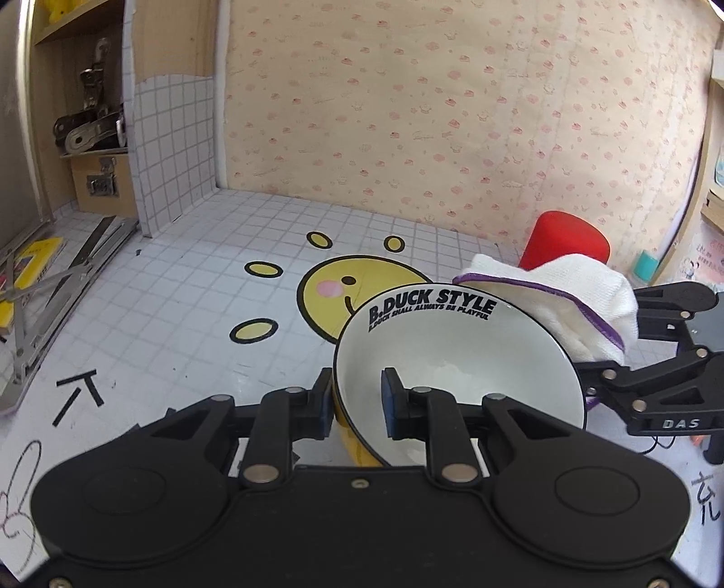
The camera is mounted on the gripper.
Q: From this vantage point, how far off is the spot at pixel (92,288)?
A: 224 millimeters, roughly.
Q: I'm checking: the spot at pixel (257,67) further than 130 millimeters from the camera?
A: Yes
Q: distance camera the spot at pixel (314,50)
A: I'd say 278 millimeters.
Q: Please report the distance between the lens and the spot at pixel (535,458).
A: Close to 59 millimeters.
Q: Does the spot at pixel (328,120) fall at a range of less than 500 millimeters from the camera?
A: Yes
Q: Say the depth of the spot at pixel (511,361).
A: Looks like 157 millimeters.
Q: Estimate the camera's range to the spot at pixel (433,11).
A: 231 millimeters, roughly.
Q: The spot at pixel (92,288) and the spot at pixel (433,11): distance?
A: About 403 millimeters.
